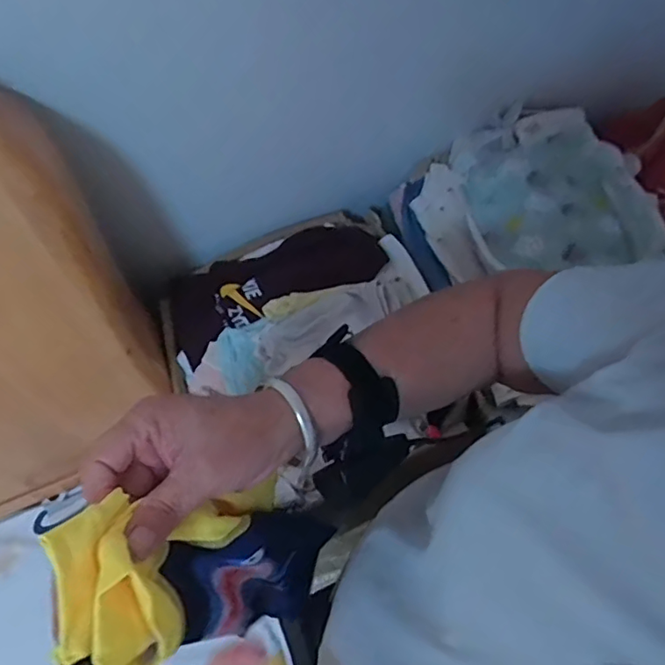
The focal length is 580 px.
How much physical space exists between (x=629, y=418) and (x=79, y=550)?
0.255 meters

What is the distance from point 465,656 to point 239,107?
3.566ft

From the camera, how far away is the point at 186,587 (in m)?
0.325

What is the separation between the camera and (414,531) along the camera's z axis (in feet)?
1.168

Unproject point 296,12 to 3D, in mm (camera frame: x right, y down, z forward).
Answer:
(-53, -462, 833)

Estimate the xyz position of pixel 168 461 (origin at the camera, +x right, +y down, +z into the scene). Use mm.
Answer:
(-87, 68, 305)

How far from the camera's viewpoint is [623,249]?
68.7 centimetres

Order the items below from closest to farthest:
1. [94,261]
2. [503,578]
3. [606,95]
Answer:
1. [503,578]
2. [94,261]
3. [606,95]

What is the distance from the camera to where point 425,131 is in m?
0.862

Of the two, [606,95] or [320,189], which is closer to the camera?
[606,95]

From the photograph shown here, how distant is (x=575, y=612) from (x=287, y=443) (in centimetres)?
17.2

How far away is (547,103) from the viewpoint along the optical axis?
2.506 ft

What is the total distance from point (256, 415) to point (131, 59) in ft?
3.737

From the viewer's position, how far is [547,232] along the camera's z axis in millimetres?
708

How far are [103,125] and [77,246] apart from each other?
3.260ft

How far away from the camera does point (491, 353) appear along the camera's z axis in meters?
0.400

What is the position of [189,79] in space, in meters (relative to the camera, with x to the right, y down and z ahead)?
(-0.286, -0.507, 1.157)

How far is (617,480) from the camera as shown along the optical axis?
10.02 inches

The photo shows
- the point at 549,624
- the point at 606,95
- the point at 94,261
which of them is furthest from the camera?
the point at 606,95

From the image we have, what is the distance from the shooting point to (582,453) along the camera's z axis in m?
0.273

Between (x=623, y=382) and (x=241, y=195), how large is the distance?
1229 millimetres

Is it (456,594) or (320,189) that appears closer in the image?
(456,594)
